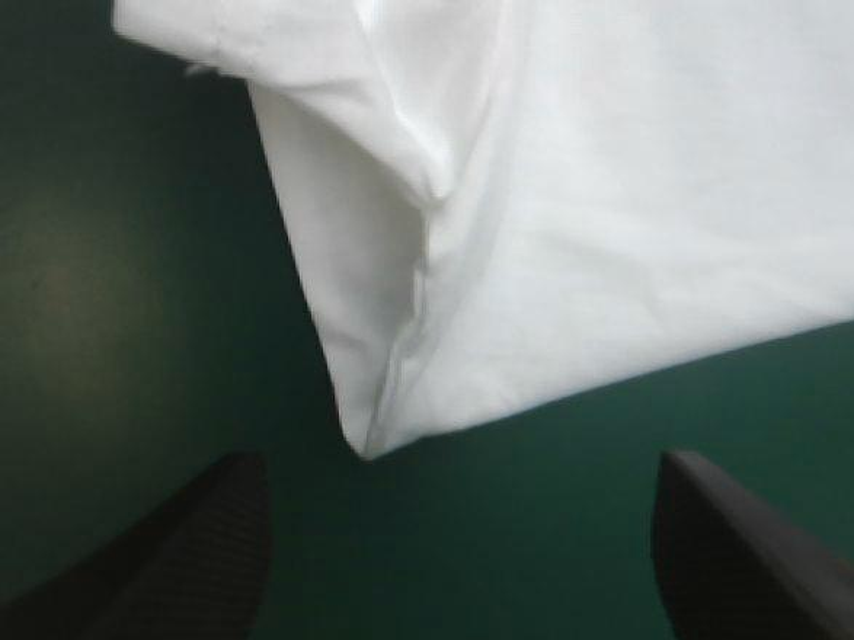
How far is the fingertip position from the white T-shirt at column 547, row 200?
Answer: The fingertips are 7.4 cm from the white T-shirt at column 547, row 200.
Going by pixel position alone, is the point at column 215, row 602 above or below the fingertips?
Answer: The point at column 215, row 602 appears below the fingertips in the 2D image.
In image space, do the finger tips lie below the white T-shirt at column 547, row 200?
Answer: Yes.
